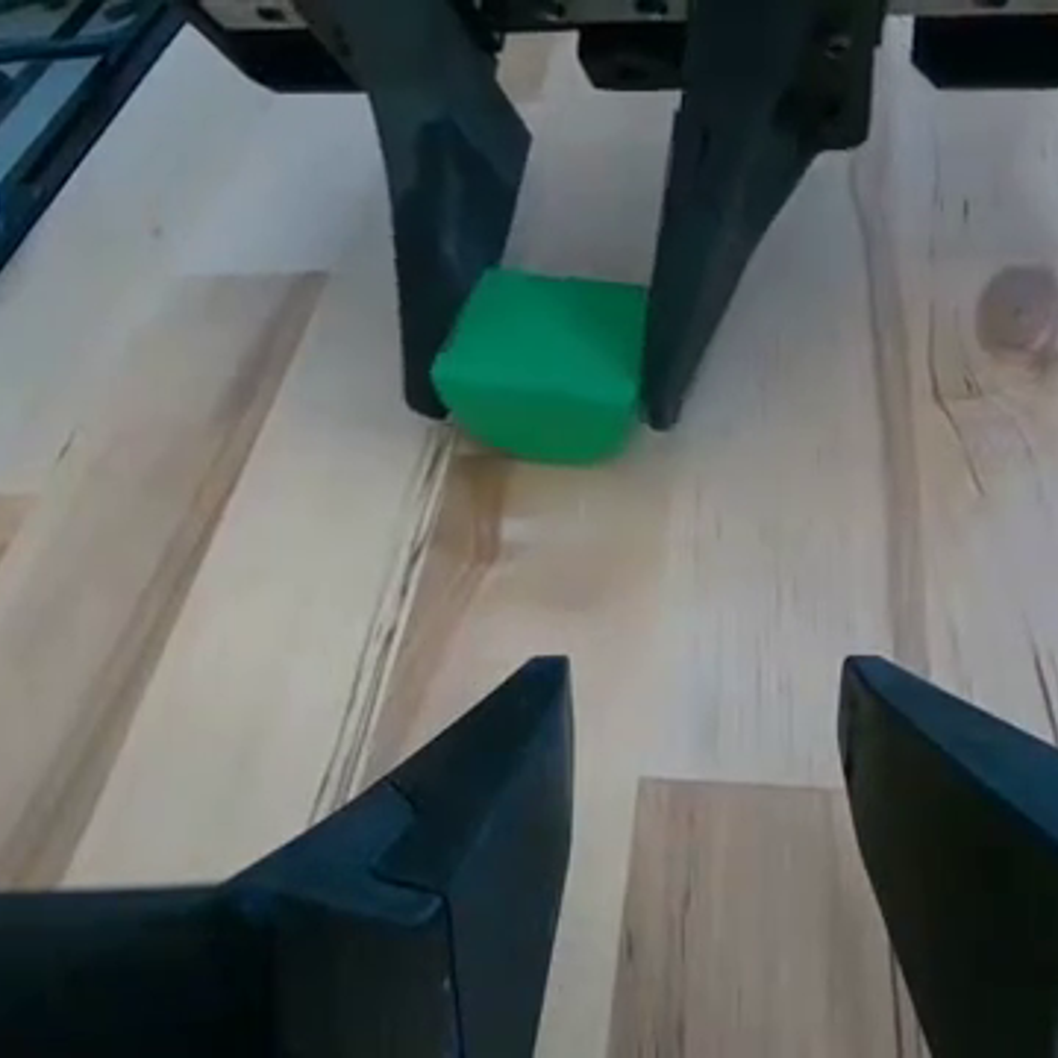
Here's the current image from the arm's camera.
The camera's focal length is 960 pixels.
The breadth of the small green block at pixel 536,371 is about 1.4 inches.
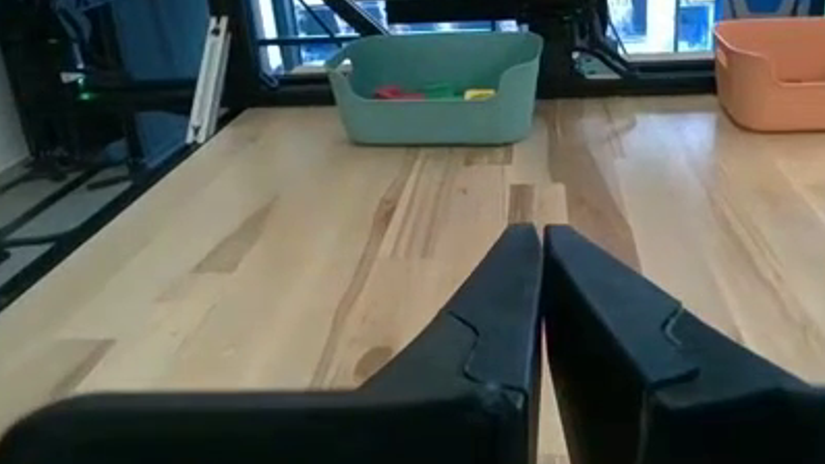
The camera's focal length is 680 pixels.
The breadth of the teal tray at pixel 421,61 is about 7.4 inches.
